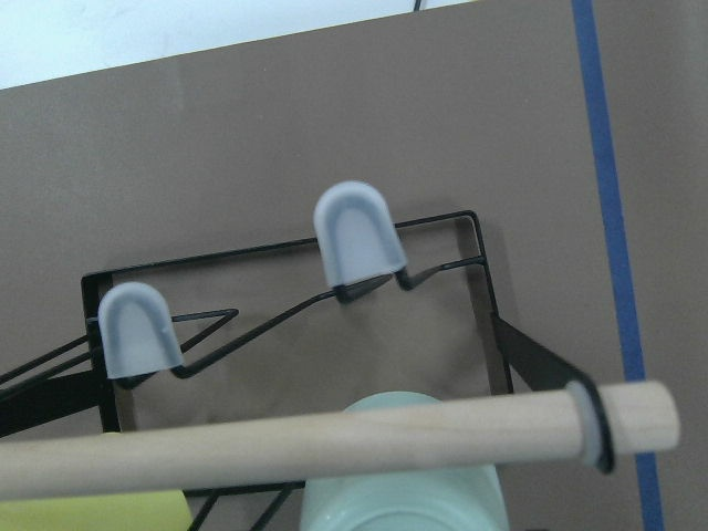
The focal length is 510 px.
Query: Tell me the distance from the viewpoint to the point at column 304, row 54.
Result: 297 millimetres.
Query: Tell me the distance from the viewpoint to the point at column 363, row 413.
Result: 108 millimetres.
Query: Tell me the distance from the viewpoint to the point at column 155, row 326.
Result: 131 millimetres.
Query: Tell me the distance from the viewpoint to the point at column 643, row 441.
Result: 96 millimetres.
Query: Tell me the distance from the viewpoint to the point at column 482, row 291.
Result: 278 millimetres.
